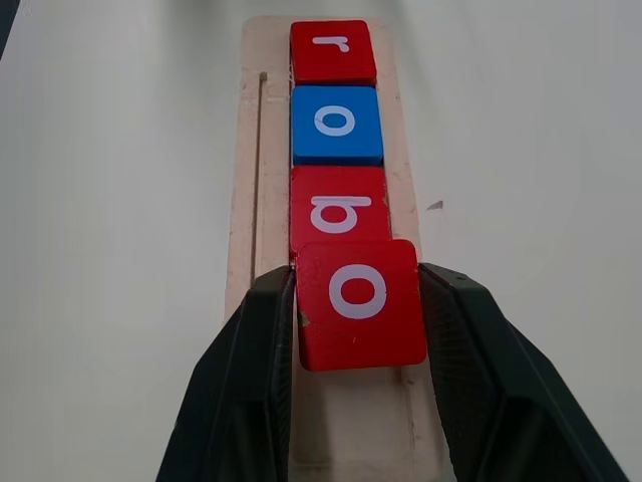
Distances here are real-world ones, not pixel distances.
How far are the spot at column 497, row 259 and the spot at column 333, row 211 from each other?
~62 millimeters

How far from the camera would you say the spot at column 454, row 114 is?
~159 millimeters

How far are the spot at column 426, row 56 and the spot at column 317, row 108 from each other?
~64 millimeters

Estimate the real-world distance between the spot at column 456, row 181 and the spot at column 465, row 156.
~12 millimeters

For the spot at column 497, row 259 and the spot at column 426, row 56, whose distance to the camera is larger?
the spot at column 426, row 56

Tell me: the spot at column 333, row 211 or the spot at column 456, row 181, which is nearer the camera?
the spot at column 333, row 211

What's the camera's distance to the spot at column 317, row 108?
~141 millimeters

